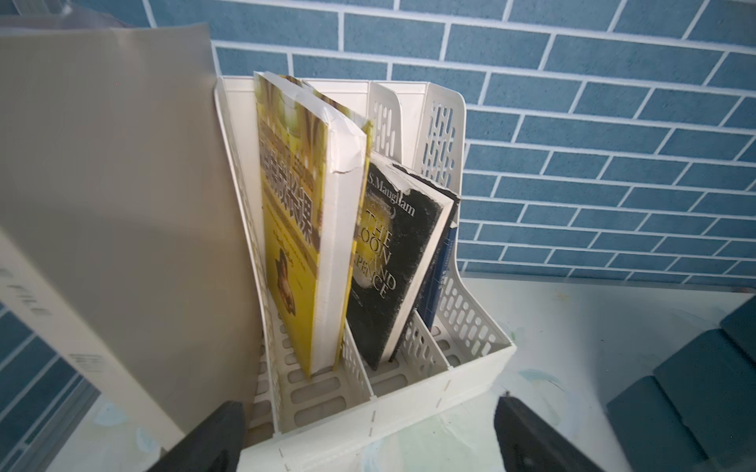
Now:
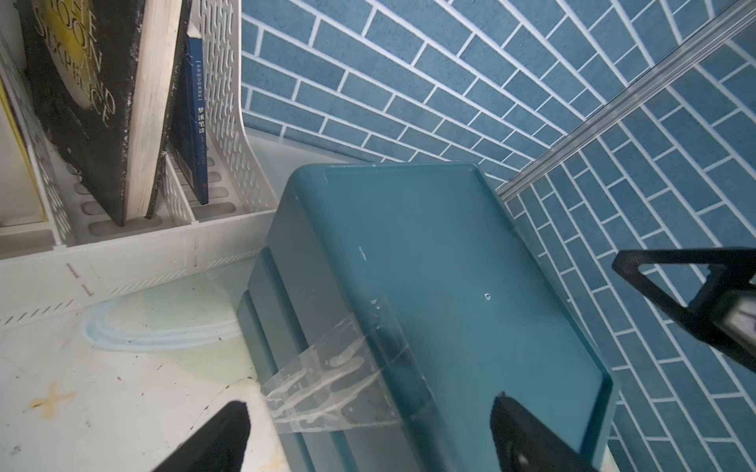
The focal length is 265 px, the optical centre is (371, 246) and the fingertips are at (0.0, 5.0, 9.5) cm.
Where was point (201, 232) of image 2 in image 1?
[454, 376]
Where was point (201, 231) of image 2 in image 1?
[455, 375]
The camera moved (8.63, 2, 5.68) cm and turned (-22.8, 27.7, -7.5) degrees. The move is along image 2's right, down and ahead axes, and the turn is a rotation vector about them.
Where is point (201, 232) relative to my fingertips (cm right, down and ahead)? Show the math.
In image 1: (454, 376)
Lens distortion: small
Without the rotation = (454, 376) rotated by (22.8, -27.7, 7.5) degrees = (311, 259)
Parallax in x = 311 - 201 = 110 px
Pixels from centre = 311 - 371 = -60 px
Depth = (focal length · move right - pixels from centre · move ahead) / parallax = (265 · 8.63 - (-60) · 5.68) / 110 = (2286.95 - (-340.8)) / 110 = 2627.75 / 110 = 23.9 cm
Right of the camera = (x - centre x) · depth / focal length = (201 - 371) · 23.9 / 265 = -15.3 cm
Down from the camera = (y - centre y) · depth / focal length = (232 - 246) · 23.9 / 265 = -1.3 cm
From the fingertips = (right, down, depth) - fingertips = (-15.3, -1.3, 23.9) - (0.0, 5.0, 9.5) = (-15.3, -6.3, 14.4) cm
Between the fingers? no
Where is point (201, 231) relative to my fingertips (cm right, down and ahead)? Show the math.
In image 1: (455, 375)
Lens distortion: small
Without the rotation = (455, 375) rotated by (22.8, -27.7, 7.5) degrees = (312, 258)
Parallax in x = 312 - 201 = 111 px
Pixels from centre = 312 - 371 = -59 px
Depth = (focal length · move right - pixels from centre · move ahead) / parallax = (265 · 8.63 - (-59) · 5.68) / 111 = (2286.95 - (-335.12)) / 111 = 2622.07 / 111 = 23.6 cm
Right of the camera = (x - centre x) · depth / focal length = (201 - 371) · 23.6 / 265 = -15.1 cm
Down from the camera = (y - centre y) · depth / focal length = (231 - 246) · 23.6 / 265 = -1.3 cm
From the fingertips = (right, down, depth) - fingertips = (-15.1, -1.3, 23.6) - (0.0, 5.0, 9.5) = (-15.1, -6.3, 14.1) cm
Between the fingers? no
